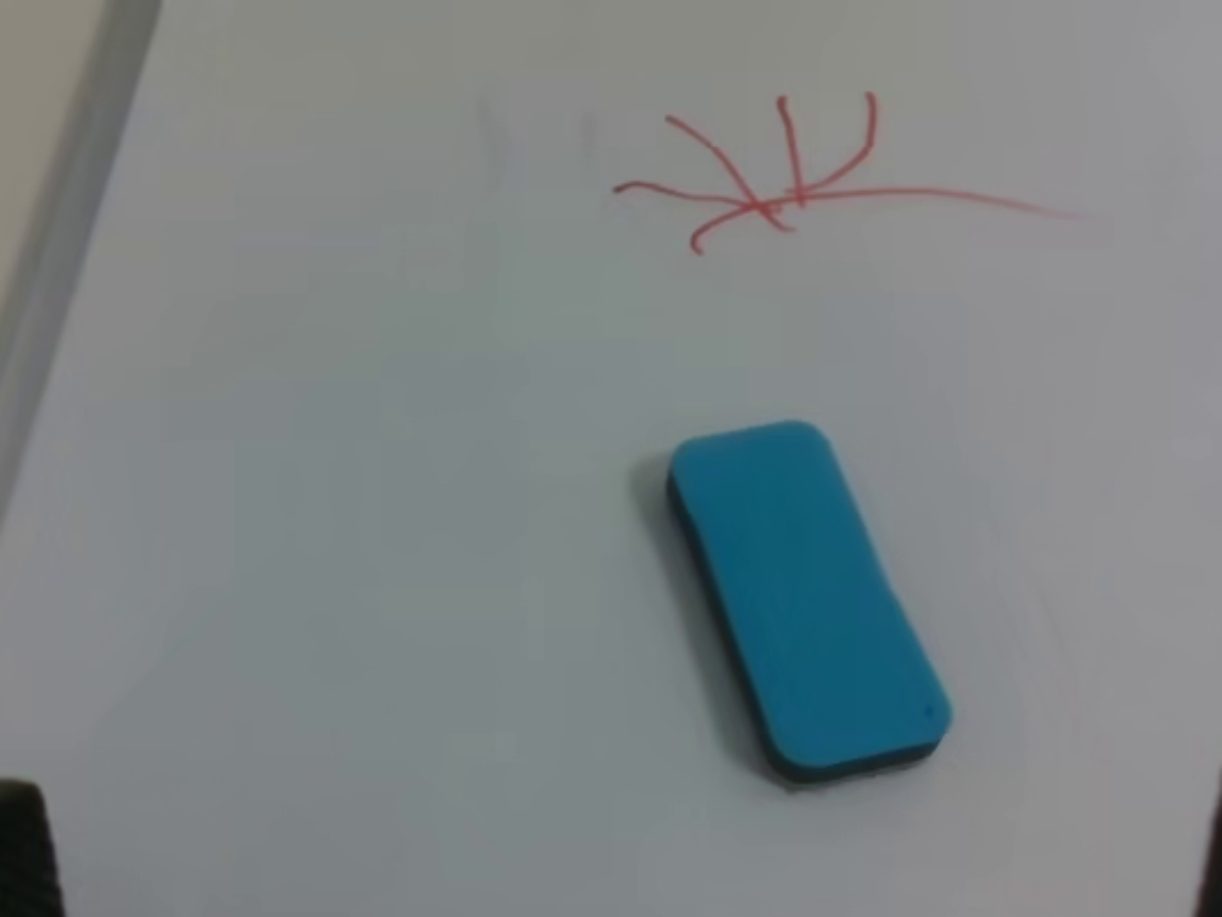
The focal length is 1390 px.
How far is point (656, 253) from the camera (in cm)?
45.4
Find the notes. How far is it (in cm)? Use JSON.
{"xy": [796, 198], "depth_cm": 46.3}
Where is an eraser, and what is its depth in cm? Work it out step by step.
Location: (803, 597)
Edges: (744, 431), (874, 767)
Apparent size = √((874 − 744)² + (767 − 431)²) = 360 px
True size ≈ 10.4 cm
Depth = focal length × true size ÷ apparent size = 1390 × 10.4 ÷ 360 = 40.2 cm
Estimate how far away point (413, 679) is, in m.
0.382
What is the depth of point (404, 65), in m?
0.502
